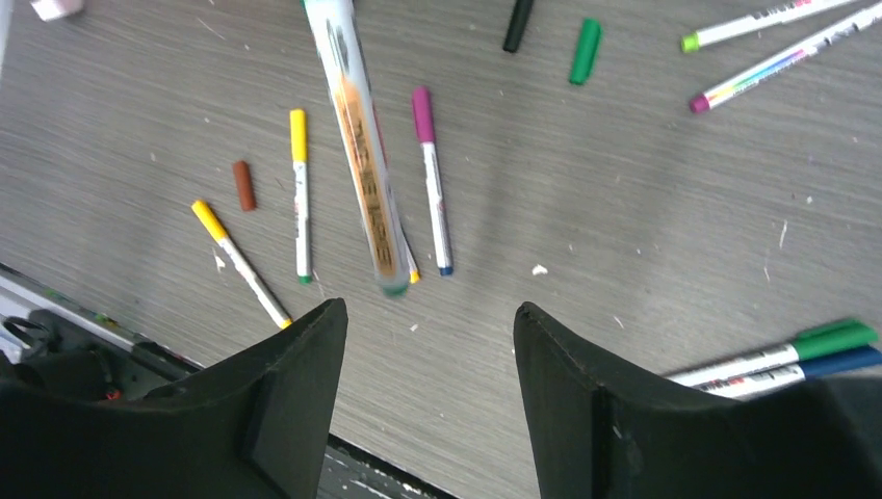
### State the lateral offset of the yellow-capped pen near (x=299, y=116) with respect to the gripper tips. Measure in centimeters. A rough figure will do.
left: 11cm

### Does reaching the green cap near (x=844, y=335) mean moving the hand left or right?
right

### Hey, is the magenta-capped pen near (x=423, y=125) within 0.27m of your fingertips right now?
yes

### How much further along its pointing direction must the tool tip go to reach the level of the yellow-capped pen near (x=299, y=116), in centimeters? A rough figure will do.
roughly 24cm

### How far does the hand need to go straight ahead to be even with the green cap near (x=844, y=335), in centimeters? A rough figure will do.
roughly 5cm

